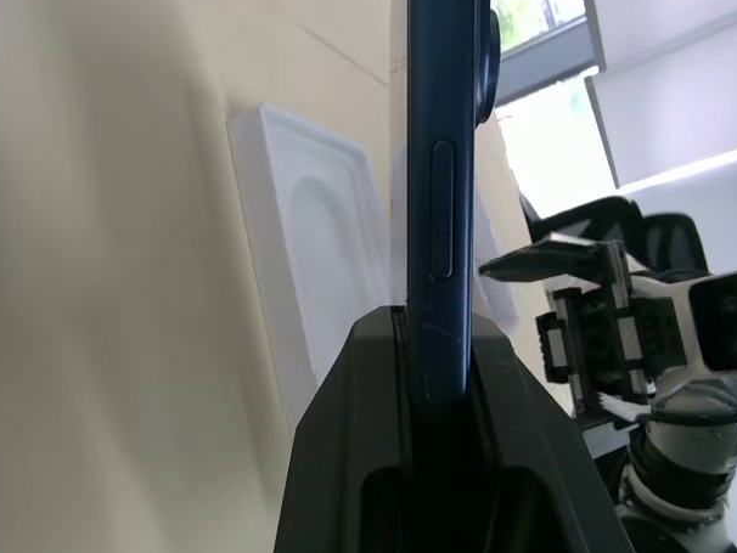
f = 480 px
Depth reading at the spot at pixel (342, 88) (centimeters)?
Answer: ~32.1 cm
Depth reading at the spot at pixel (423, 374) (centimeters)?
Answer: ~6.5 cm
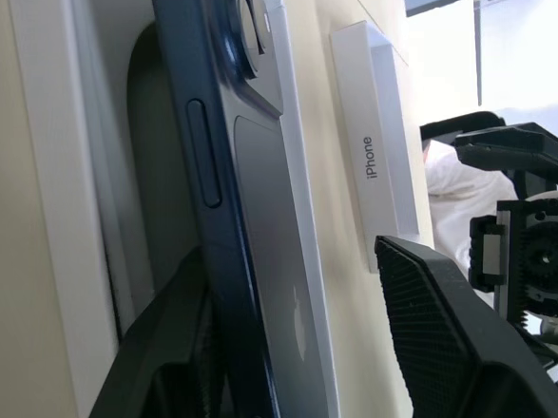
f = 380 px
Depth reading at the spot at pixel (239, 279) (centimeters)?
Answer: ~6.7 cm
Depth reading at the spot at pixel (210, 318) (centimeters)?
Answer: ~6.7 cm
